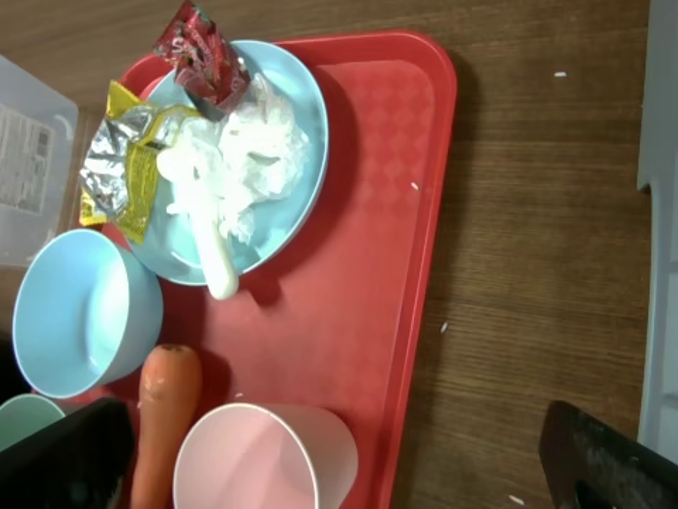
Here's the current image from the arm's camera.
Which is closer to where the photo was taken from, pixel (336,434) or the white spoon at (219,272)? Pixel (336,434)
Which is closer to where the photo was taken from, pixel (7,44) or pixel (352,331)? Pixel (352,331)
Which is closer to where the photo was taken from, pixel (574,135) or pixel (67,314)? Pixel (574,135)
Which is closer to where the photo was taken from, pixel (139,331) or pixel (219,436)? Pixel (219,436)
